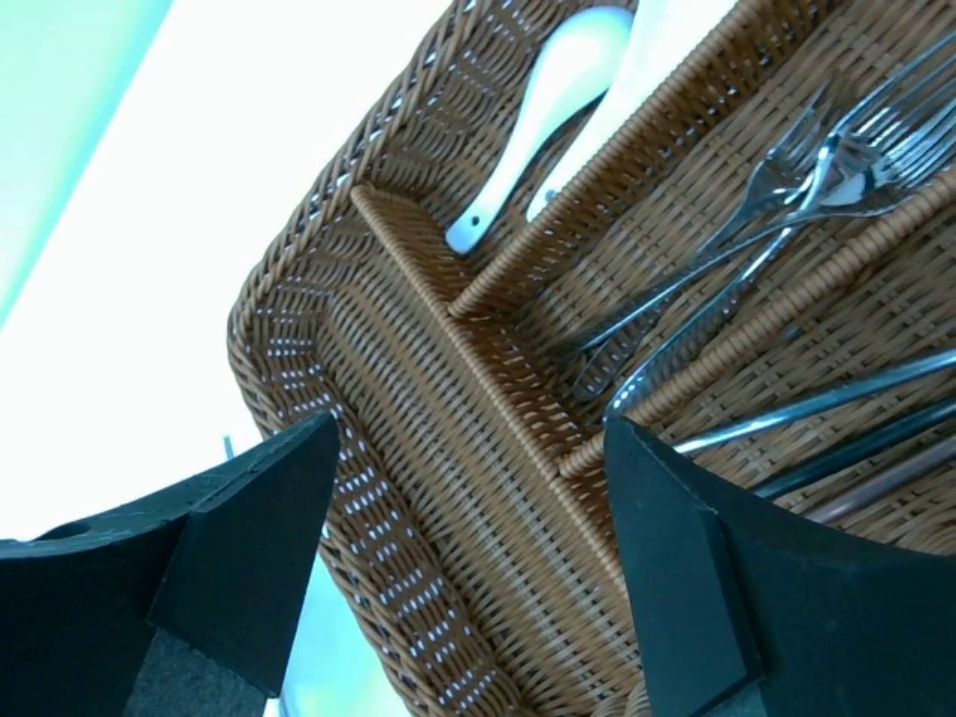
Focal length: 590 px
The distance separating the wicker tray @ (469, 541) from the fingertips is 7.2 inches.
To reach the slim silver utensil @ (855, 389), the hand has to go right.
Depth-wise, along the approach, the slim silver utensil @ (855, 389) lies in front of the fingers by 2.0 inches.
